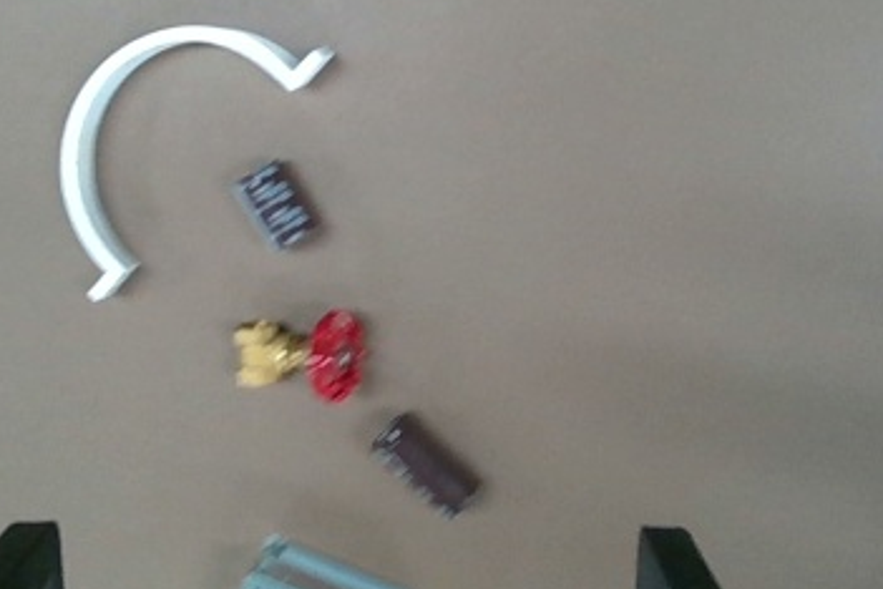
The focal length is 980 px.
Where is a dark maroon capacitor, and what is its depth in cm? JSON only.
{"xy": [411, 451], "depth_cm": 56.5}
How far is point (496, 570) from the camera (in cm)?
59.1
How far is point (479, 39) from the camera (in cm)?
55.2
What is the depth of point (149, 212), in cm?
59.0
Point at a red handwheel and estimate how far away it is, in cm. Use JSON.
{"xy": [338, 351], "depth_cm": 54.5}
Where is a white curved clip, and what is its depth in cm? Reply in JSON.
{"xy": [293, 74], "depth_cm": 54.5}
